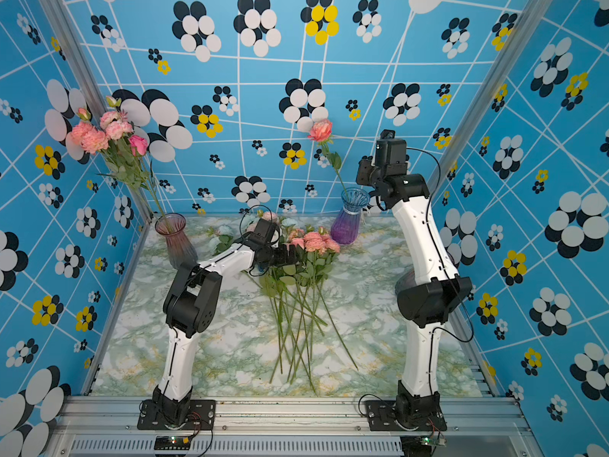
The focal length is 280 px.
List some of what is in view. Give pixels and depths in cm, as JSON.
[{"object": "pink grey ribbed glass vase", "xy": [183, 256], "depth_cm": 99.2}, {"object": "large pink carnation stem", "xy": [89, 138], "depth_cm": 74.5}, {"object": "magenta pink rose stem", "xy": [138, 144], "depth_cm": 79.8}, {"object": "aluminium front frame rail", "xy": [101, 427], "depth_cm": 74.6}]
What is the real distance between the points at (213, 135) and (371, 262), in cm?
75.2
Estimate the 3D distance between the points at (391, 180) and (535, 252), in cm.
45.9
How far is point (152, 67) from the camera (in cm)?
81.6
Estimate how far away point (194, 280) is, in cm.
60.6
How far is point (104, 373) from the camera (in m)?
0.826
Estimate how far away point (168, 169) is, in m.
1.086
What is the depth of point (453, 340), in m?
0.892
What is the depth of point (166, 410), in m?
0.651
